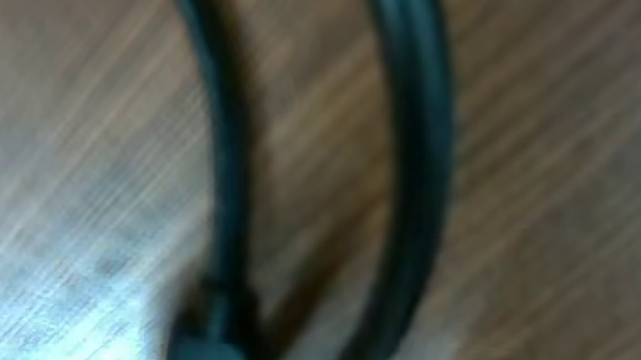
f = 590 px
In this photo, does the surface at 431,173 lie less than 8 in from the point the shot was taken from?
yep
The surface at 22,189 — depth, in inches?
4.3 in, roughly.
how far away is the surface at 35,184 from the camera in this shot
Measure in inches.
4.3 in or so.
From the surface at 35,184, how far is the surface at 243,22, in inches?
About 2.0 in.
Please tell me the depth of the surface at 243,22 as seen from the camera. Measure in inches.
It's roughly 3.8 in from the lens.
Between the surface at 366,209 and the surface at 22,189, how far is it, in inches?
It comes to 2.6 in.
Guess how far the surface at 366,209 is from the lens. Measure in inches.
Roughly 3.9 in.
